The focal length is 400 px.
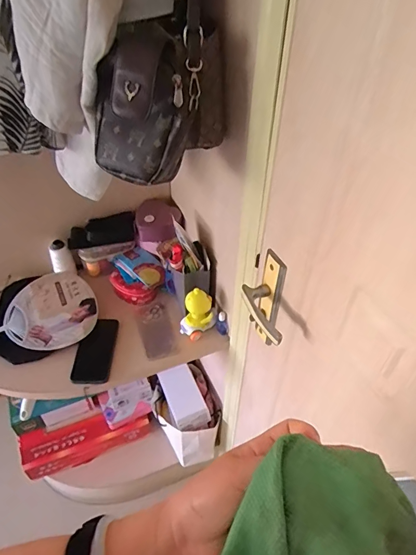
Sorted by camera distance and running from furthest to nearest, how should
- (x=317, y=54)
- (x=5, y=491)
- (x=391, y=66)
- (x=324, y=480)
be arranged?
(x=5, y=491)
(x=317, y=54)
(x=391, y=66)
(x=324, y=480)

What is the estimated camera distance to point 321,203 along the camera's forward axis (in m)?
0.472

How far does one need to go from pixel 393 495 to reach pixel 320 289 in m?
0.285

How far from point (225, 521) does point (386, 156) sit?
33.5cm

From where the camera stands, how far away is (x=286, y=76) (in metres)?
0.474

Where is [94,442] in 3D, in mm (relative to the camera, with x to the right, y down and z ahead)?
(-340, 493, 1190)

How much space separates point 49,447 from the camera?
1.142m

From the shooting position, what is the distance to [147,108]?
52.4 cm

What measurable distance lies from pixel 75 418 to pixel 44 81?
974mm

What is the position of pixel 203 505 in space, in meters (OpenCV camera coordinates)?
(-0.003, 0.163, 0.286)

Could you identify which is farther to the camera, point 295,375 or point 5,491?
point 5,491

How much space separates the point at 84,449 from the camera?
1.187 m

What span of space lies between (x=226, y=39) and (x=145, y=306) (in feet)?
1.932

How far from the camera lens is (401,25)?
12.79 inches

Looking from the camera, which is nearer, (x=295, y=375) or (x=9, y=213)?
(x=295, y=375)

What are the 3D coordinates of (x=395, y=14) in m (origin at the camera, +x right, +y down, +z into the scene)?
(0.154, -0.215, 0.326)

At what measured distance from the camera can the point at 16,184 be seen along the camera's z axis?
3.821 feet

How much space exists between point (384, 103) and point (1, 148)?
0.573m

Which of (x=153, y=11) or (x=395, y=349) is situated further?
(x=153, y=11)

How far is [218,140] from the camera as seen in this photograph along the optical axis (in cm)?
65.6

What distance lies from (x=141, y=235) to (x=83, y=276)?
7.42 inches

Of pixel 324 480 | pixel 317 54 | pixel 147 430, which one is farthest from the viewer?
pixel 147 430

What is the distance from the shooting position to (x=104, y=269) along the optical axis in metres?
1.020
